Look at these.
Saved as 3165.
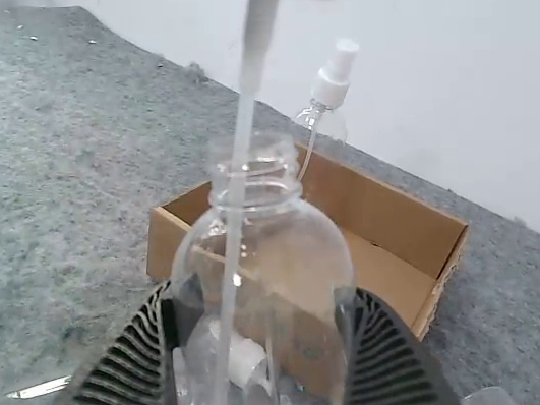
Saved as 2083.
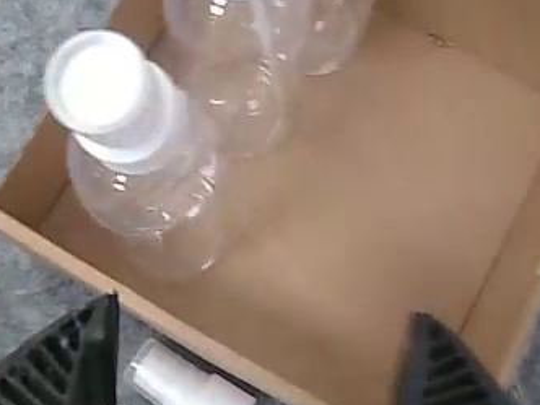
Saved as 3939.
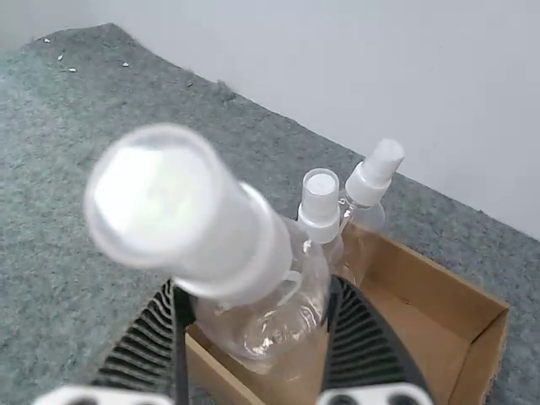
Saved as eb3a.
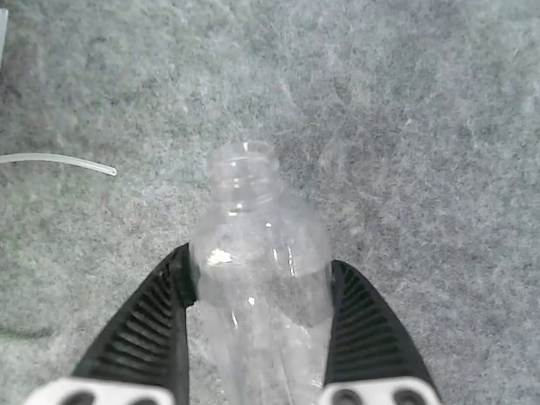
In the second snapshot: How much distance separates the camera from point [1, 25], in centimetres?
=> 29.2 cm
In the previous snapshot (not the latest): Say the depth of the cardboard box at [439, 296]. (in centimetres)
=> 28.4 cm
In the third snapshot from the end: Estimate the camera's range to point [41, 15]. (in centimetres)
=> 29.5 cm
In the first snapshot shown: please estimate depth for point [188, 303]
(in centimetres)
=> 11.5 cm
